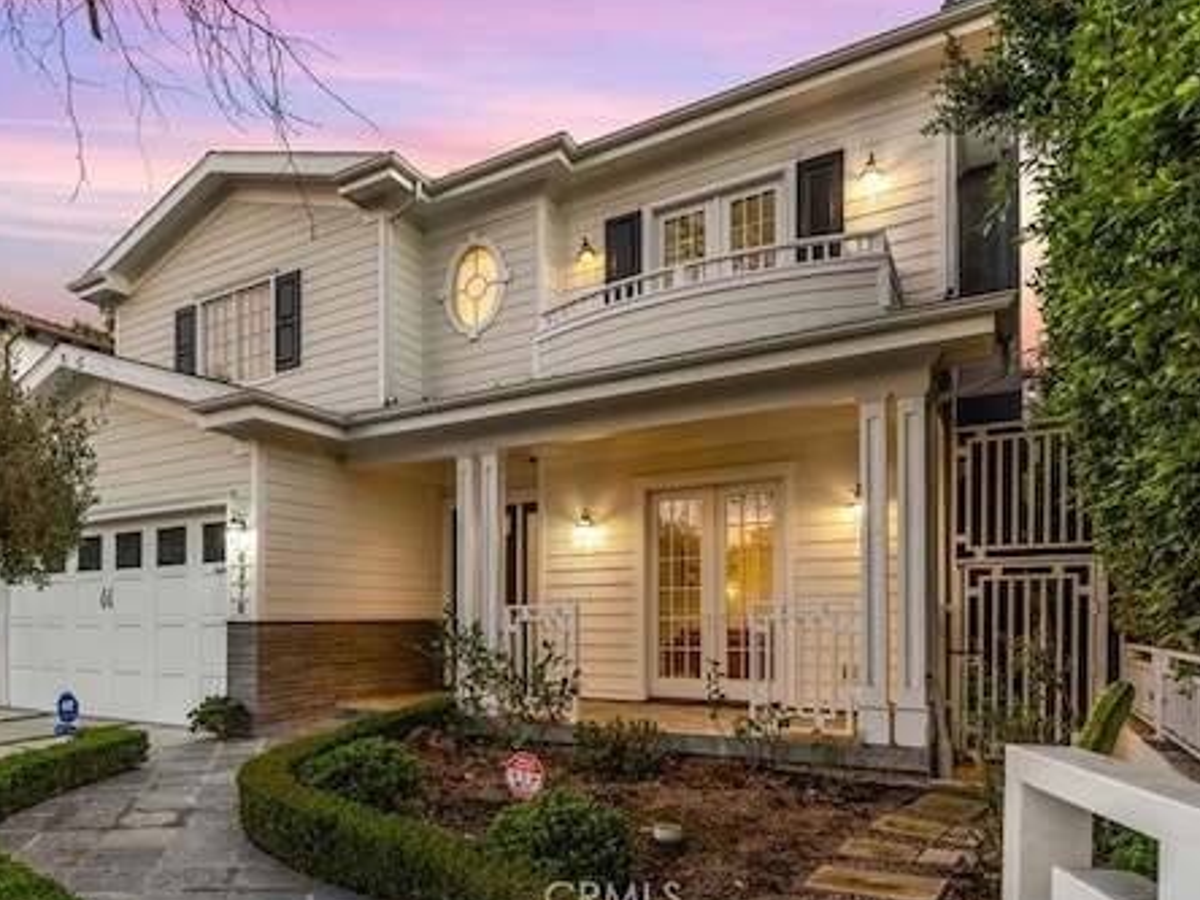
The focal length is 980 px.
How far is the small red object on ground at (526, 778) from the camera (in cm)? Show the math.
Opposite edges: (524, 750), (524, 801)
Real span ≈ 28.1 cm
Span in pixels = 801 − 750 = 51 px
Distance from the camera = focal length × real span / span in pixels = 980 × 28.1 / 51 = 540.0 cm
